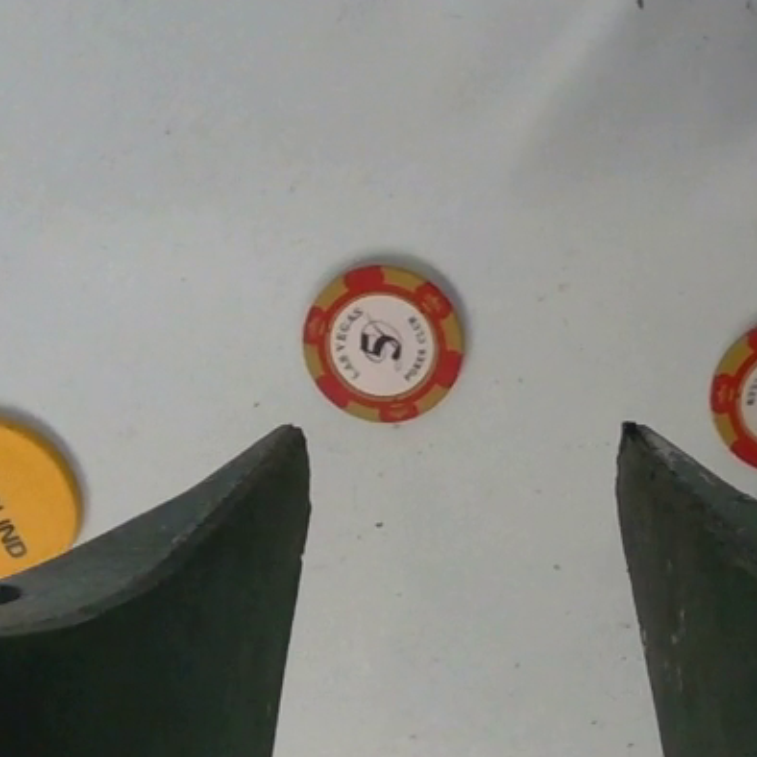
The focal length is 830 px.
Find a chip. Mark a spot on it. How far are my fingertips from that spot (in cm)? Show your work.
Where the fingertips would meet: at (461, 442), depth ≈ 14.9 cm
Chip: at (381, 323), depth ≈ 20.5 cm
Forward = object depth - fingertip depth = 20.5 - 14.9 = 5.6 cm
Right of the fingertips ≈ -2.0 cm
Down from the fingertips ≈ -2.3 cm
Distance = √(forward² + right² + down²) = √(5.6² + (-2.0)² + (-2.3)²) = 6.4 cm
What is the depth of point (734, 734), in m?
0.09
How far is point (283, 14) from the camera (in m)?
0.19
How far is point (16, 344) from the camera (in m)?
0.21
